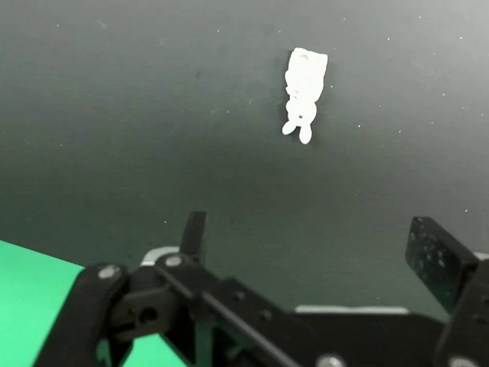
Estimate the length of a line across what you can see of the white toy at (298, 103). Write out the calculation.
Real size ≈ 9.1 cm
Opposite edges: (291, 132), (311, 51)
Size in pixels = sqrt((311 - 291)^2 + (132 - 51)^2) = 83 px
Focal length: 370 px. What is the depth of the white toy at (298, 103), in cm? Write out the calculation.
Distance from the camera = focal length * real size / size in pixels = 370 * 9.1 / 83 = 40.6 cm
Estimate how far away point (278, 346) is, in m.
0.07
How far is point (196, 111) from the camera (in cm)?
44.6
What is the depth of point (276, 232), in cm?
50.8
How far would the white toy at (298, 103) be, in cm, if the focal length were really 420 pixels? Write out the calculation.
Distance from the camera = focal length * real size / size in pixels = 420 * 9.1 / 83 = 46.0 cm
